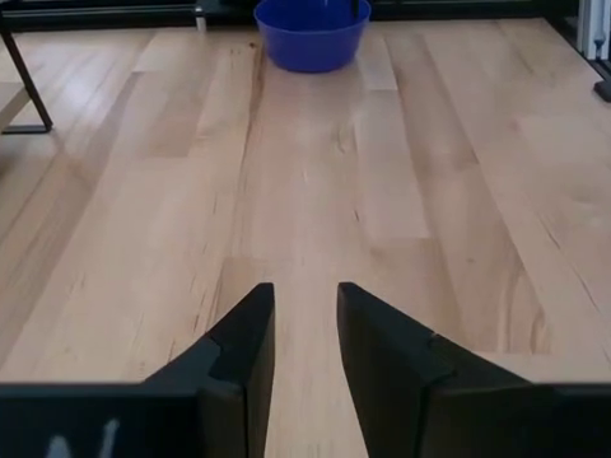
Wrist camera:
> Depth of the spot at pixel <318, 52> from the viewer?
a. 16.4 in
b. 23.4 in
a
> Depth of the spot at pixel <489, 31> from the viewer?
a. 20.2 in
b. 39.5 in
a
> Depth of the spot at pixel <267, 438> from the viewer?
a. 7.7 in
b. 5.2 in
a
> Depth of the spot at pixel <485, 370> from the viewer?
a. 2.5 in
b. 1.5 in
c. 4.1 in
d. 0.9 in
a
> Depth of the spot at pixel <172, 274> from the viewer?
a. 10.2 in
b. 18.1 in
a
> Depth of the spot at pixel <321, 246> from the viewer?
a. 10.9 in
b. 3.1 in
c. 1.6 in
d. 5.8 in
a
